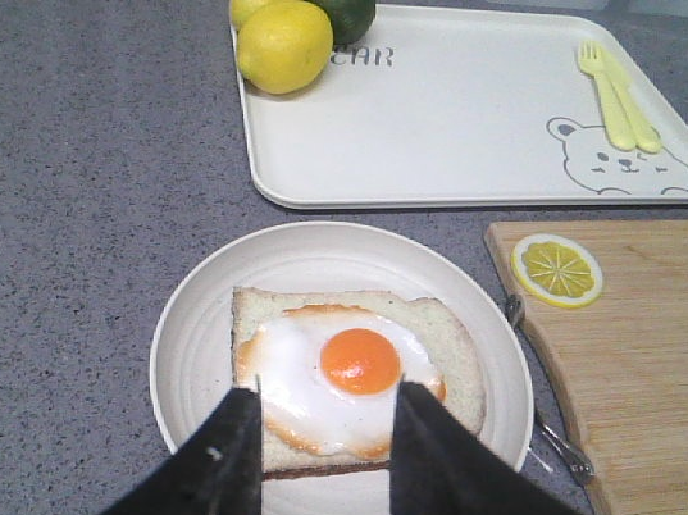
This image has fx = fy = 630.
[INFO] the lemon slice at 552,265 width estimate: 0.06 meters
[INFO] more remote of the white rectangular tray at 456,108 and the egg-topped slice at 328,365: The white rectangular tray
